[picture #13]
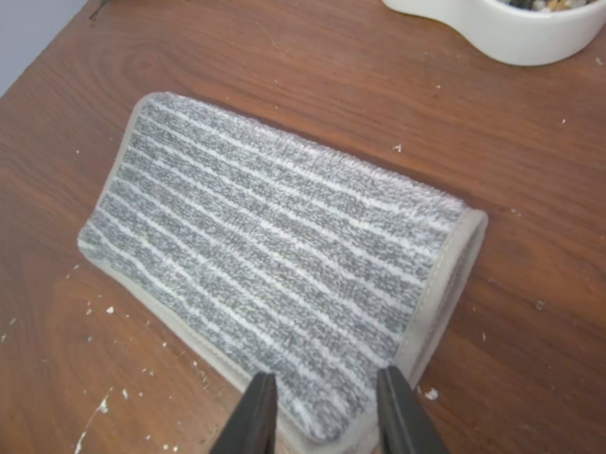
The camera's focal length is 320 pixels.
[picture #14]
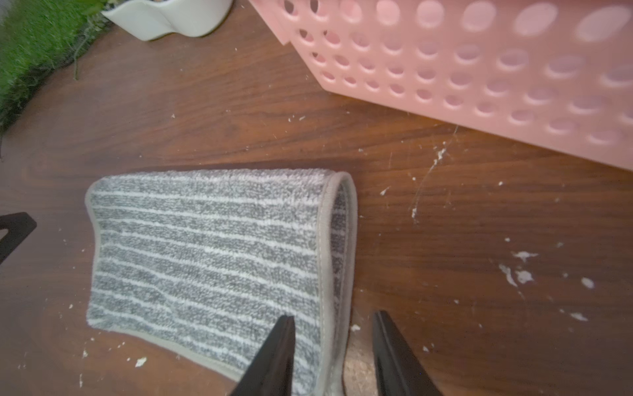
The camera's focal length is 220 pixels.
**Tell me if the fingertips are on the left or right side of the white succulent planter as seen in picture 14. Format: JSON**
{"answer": "right"}

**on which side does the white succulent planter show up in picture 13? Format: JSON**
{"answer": "right"}

